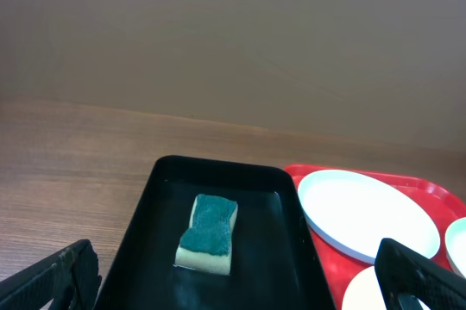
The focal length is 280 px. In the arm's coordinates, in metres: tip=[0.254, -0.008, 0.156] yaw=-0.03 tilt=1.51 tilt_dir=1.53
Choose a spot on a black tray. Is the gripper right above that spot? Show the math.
Black tray: at (137, 232)
Going straight down, the gripper lands: below the picture
Gap right in the picture ≈ -0.079 m
Gap up in the picture ≈ 0.145 m
Picture right, in the arm's axes = (cos(yaw), sin(yaw)) = (cos(-0.03), sin(-0.03)) = (1.000, -0.030)
Picture up, in the arm's axes = (-sin(yaw), cos(yaw)) = (0.030, 1.000)
Move = gap right × picture right + gap up × picture up = -0.079 × (1.000, -0.030) + 0.145 × (0.030, 1.000) = (-0.075, 0.147) m
Target = tip + move = (0.254, -0.008) + (-0.075, 0.147) = (0.179, 0.139) m
Distance to move = √((-0.075)² + 0.147²) = 0.165 m
Lined up (within 0.02 m)? 0.165 ≥ 0.02, so no
